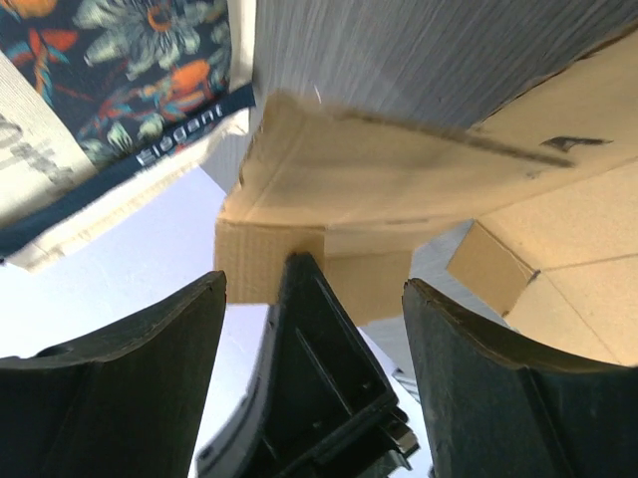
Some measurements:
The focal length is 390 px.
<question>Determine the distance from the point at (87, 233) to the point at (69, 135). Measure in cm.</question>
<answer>15.8</answer>
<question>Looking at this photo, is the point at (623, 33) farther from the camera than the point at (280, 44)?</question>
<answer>No</answer>
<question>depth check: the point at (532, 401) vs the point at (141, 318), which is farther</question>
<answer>point at (141, 318)</answer>
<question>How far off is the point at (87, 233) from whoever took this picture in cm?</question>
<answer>37.3</answer>
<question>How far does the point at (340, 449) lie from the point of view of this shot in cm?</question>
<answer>17.5</answer>
